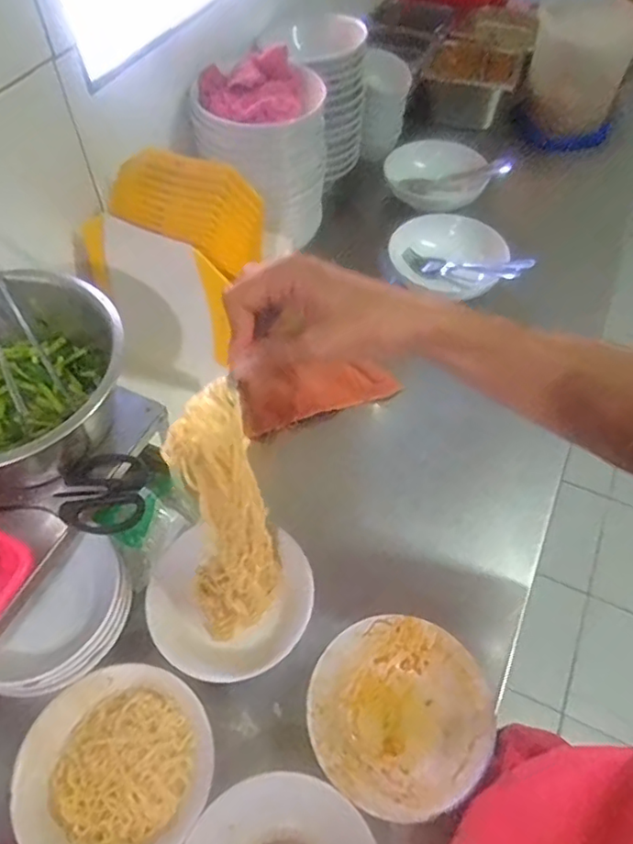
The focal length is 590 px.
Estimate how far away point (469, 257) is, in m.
0.846
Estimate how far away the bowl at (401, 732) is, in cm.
53.5
